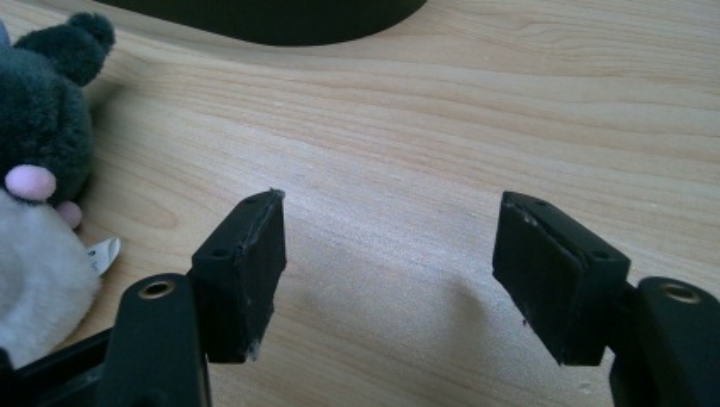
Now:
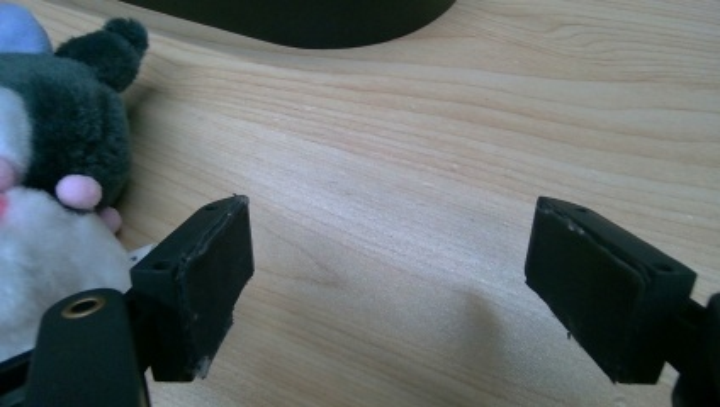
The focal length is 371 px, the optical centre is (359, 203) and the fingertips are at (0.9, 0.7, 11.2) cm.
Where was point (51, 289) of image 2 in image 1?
out of view
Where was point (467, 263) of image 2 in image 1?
[434, 254]
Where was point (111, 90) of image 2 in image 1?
[70, 83]
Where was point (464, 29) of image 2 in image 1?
[436, 27]
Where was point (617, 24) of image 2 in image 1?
[584, 22]
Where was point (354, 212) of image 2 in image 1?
[321, 205]
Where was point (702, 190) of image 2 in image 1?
[666, 180]
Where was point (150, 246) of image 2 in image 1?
[108, 241]
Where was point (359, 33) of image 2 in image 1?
[331, 30]
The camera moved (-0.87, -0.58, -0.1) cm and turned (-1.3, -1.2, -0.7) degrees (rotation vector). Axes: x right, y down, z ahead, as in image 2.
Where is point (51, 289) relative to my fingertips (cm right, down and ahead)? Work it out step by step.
Match in image 1: out of view, so can't triangulate
Estimated depth ~ 7.5 cm
Right of the camera = (x - centre x) * depth / focal length = (51 - 359) * 7.5 / 371 = -6.2 cm
Down from the camera = (y - centre y) * depth / focal length = (289 - 203) * 7.5 / 371 = 1.7 cm
From the fingertips = (right, down, depth) - fingertips = (-6.2, 1.7, 7.5) - (0.9, 0.7, 11.2) = (-7.1, 1.0, -3.7) cm
Between the fingers? no
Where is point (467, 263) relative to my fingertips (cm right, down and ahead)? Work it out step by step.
Match in image 1: (434, 254)
Lens distortion: small
Corrected for the turn = (434, 254) rotated by (1.3, 1.2, 0.7) degrees = (441, 247)
Disparity in x = 441 - 467 = -26 px
Pixels from centre = 441 - 359 = 82 px
Depth = (focal length * move right - pixels from centre * move ahead) / disparity = (371 * (-0.87) - 82 * (-0.1)) / (-26) = (-322.77 - (-8.2)) / (-26) = -314.57 / (-26) = 12.1 cm
Right of the camera = (x - centre x) * depth / focal length = (467 - 359) * 12.1 / 371 = 3.5 cm
Down from the camera = (y - centre y) * depth / focal length = (263 - 203) * 12.1 / 371 = 2.0 cm
From the fingertips = (right, down, depth) - fingertips = (3.5, 2.0, 12.1) - (0.9, 0.7, 11.2) = (2.6, 1.3, 0.9) cm
Between the fingers? maybe
